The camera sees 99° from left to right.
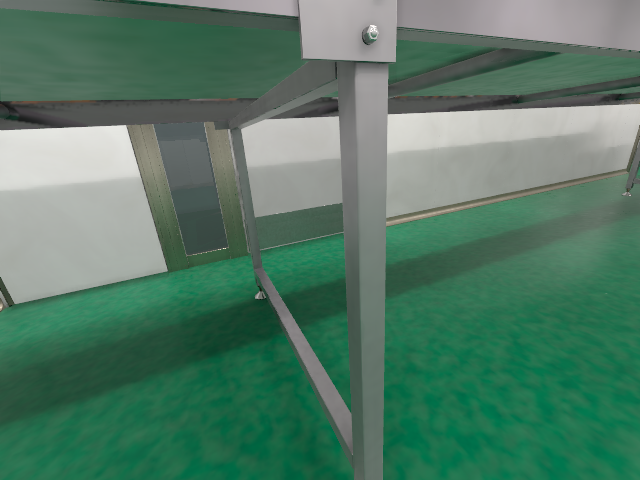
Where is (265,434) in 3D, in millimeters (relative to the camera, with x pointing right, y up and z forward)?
(-141, -502, 710)

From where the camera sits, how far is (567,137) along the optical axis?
2.95 metres

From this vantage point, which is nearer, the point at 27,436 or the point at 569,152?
the point at 27,436

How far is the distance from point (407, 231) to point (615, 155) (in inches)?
137.30

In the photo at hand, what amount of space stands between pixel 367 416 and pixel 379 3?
513mm

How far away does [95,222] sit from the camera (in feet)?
4.81

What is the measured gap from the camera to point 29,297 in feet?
4.73

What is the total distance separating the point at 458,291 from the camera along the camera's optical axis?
1274 mm

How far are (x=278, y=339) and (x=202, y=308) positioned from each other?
1.520 feet

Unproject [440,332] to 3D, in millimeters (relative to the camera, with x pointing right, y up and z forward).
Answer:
(448, -344, 1023)

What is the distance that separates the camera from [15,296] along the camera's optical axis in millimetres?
1418

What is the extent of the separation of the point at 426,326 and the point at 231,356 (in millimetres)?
735

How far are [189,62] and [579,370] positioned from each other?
1.33 metres

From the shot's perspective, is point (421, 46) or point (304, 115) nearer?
point (421, 46)

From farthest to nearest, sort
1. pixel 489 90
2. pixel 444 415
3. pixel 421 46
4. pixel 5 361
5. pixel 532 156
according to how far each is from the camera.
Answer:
pixel 532 156 > pixel 489 90 > pixel 5 361 > pixel 444 415 > pixel 421 46

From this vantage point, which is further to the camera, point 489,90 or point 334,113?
point 489,90

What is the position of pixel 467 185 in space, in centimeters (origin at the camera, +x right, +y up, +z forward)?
(136.4, 50.4, 254.4)

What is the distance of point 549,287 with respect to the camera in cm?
125.3

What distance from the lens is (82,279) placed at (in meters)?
1.52

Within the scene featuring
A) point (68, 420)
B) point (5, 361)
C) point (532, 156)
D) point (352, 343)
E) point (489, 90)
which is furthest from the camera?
point (532, 156)

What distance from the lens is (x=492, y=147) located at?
8.315 feet

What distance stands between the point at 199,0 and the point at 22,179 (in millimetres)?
1728

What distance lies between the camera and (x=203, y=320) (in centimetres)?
119.8
